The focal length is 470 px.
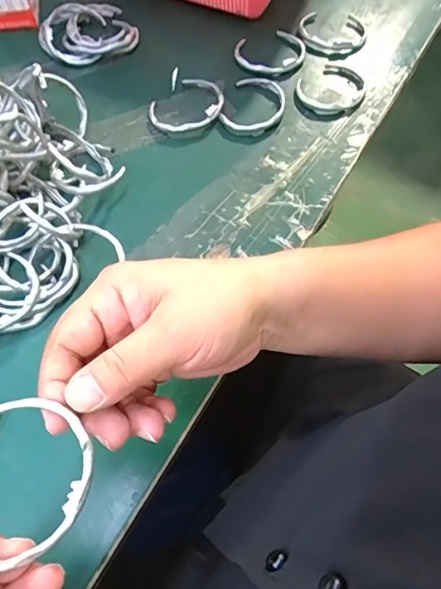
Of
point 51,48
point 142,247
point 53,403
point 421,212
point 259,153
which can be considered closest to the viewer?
point 53,403

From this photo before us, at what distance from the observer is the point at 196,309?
0.675ft

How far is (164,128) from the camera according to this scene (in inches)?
15.66

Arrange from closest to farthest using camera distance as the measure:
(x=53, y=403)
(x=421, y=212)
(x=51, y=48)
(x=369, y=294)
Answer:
(x=53, y=403) → (x=369, y=294) → (x=51, y=48) → (x=421, y=212)

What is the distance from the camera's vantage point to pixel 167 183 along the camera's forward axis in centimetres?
37.3

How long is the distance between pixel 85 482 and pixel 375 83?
0.41 metres

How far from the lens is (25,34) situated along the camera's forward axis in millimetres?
453

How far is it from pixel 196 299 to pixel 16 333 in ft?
0.54

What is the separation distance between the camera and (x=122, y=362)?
20.1cm

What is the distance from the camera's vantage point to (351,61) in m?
0.44

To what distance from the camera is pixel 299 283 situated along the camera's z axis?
24.0 cm

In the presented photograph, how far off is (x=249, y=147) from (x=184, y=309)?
0.23 meters

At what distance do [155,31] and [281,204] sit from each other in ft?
0.76

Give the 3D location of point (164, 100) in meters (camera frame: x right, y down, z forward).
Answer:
(-0.049, -0.171, 0.418)

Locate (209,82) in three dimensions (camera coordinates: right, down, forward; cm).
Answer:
(-1.0, -18.5, 41.4)

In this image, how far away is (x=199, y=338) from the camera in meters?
0.20

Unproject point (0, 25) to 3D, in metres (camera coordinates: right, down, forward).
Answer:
(-0.209, -0.256, 0.450)

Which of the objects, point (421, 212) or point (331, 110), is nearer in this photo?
point (331, 110)

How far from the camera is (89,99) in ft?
1.36

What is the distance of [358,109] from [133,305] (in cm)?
31.0

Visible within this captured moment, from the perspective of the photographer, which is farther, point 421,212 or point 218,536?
point 421,212

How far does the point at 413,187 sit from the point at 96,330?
129.7 cm

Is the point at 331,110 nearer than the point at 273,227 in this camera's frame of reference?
No
